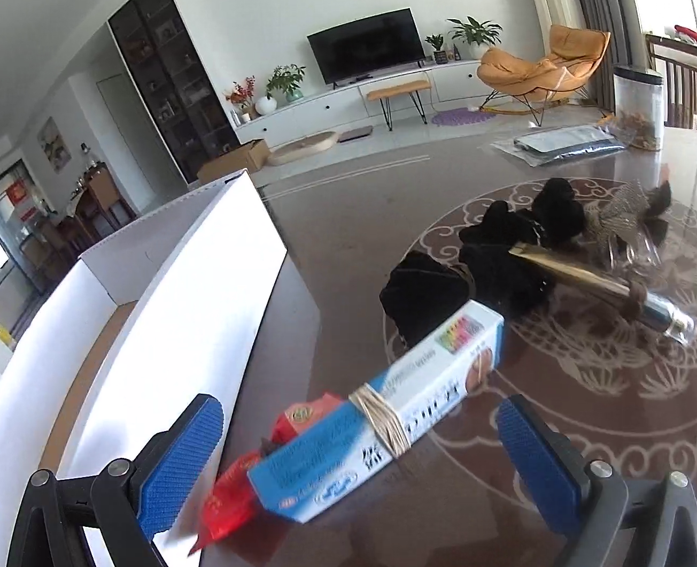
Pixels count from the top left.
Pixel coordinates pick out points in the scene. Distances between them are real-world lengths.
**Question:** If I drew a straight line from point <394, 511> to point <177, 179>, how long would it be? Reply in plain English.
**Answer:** Around 4385 mm, point to point.

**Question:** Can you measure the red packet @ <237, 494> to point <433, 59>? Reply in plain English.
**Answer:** approx 2994 mm

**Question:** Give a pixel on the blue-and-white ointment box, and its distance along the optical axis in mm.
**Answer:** <323, 460>, 126 mm

